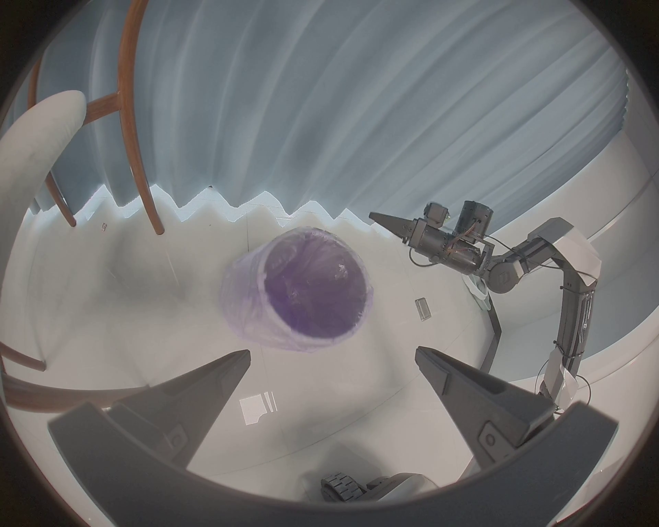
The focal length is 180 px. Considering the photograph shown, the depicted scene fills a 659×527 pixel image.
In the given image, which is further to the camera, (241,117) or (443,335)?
(443,335)

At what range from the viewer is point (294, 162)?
1.718 feet

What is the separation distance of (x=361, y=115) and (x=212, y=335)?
68.9 centimetres

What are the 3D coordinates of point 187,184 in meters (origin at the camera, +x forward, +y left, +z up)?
(0.405, 0.414, 0.233)

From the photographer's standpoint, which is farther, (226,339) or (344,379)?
(344,379)

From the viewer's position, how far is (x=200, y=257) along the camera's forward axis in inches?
18.49

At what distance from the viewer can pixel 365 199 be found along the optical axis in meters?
0.758

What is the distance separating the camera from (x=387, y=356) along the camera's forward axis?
63.5 centimetres

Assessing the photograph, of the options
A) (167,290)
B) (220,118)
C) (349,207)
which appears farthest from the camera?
(349,207)

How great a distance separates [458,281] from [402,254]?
2.708 feet

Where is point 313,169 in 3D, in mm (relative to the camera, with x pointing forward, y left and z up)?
(509, 51, 293)

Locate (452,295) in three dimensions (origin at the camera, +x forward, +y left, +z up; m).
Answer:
(1.183, -0.928, -0.238)

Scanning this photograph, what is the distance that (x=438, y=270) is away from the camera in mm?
1215

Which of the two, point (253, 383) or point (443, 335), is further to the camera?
point (443, 335)

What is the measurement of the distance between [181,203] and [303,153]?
414 millimetres

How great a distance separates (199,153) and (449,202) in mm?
1140

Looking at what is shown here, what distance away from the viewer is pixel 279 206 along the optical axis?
691 millimetres

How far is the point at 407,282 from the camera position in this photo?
0.926 metres

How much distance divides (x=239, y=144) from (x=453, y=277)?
1.664m

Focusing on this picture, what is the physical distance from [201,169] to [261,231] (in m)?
0.291

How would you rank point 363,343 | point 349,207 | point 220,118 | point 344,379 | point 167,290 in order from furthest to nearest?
1. point 349,207
2. point 363,343
3. point 344,379
4. point 167,290
5. point 220,118

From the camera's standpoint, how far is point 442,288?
1134mm

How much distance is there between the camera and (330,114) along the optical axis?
38.7cm
